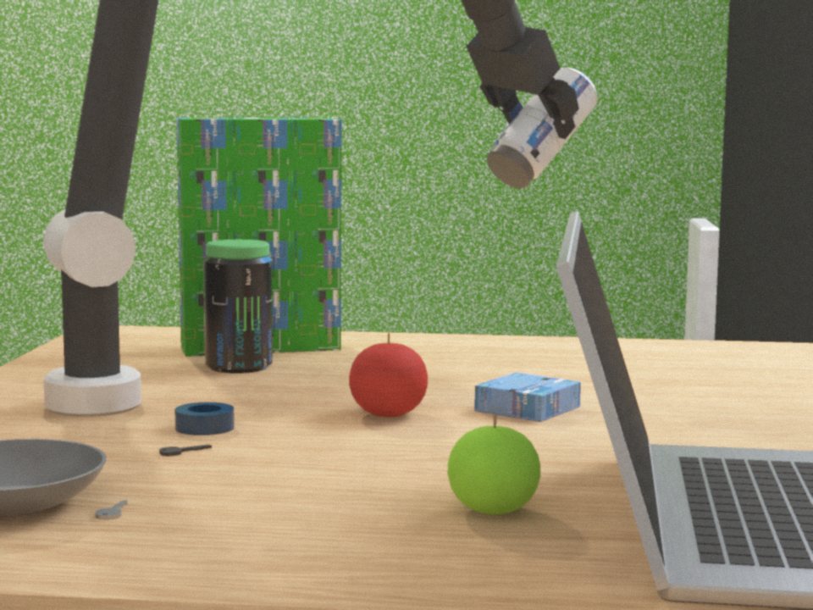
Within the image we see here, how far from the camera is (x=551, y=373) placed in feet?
5.095

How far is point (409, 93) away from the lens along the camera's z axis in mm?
4548

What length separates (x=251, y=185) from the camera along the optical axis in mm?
1617

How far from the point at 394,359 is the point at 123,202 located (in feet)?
1.015

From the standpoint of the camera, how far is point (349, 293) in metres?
4.575

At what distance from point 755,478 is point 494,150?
56.4 cm

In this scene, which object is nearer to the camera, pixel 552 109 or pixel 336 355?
pixel 552 109

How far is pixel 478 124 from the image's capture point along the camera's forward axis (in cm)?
466.0

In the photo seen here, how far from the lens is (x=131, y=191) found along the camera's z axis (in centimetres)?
425.2

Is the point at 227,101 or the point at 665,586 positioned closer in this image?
the point at 665,586

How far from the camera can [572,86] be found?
1.553m

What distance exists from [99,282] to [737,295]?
398.7 centimetres

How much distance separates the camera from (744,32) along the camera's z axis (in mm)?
4883

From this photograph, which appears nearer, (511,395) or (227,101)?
(511,395)

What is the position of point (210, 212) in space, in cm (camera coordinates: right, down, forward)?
(-23.2, -11.0, 161.0)

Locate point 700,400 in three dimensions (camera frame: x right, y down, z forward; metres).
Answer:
(0.308, 0.100, 1.423)

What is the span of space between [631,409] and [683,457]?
0.134m

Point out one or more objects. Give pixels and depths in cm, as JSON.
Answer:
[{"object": "jar", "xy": [536, 135], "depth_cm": 152.4}]
